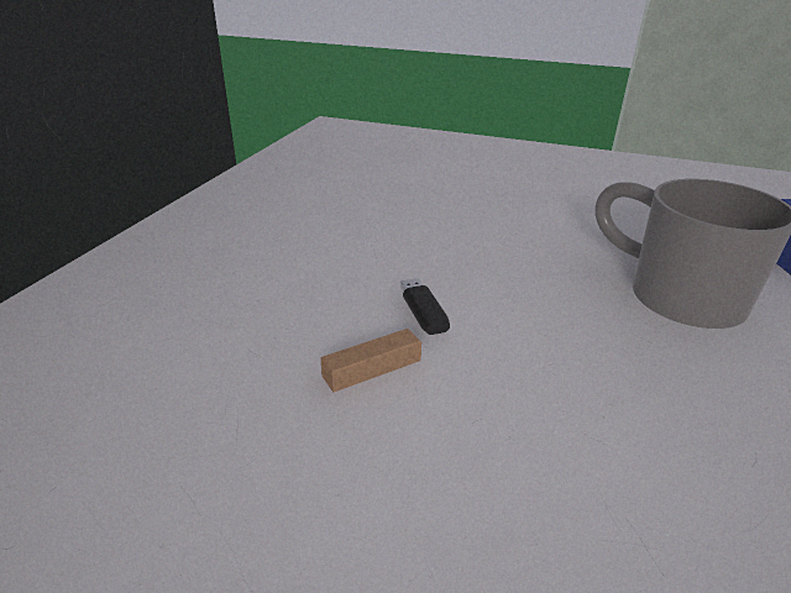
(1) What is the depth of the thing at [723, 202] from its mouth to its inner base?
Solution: about 59 mm
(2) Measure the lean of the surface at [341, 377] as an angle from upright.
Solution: about 1°
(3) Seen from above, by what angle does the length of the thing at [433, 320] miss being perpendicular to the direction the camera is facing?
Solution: about 73°
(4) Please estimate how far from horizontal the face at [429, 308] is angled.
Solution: about 0°
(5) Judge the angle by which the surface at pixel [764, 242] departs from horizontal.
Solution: about 88°
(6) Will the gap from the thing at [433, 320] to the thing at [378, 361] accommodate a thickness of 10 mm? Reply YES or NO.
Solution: YES
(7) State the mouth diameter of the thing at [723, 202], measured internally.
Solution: about 69 mm
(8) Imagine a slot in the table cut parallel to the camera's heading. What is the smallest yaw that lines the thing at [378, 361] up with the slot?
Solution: about 60°
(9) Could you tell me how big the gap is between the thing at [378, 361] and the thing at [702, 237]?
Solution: about 149 mm
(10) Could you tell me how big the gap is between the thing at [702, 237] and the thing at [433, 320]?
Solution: about 124 mm
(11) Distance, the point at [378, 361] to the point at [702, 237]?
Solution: about 184 mm
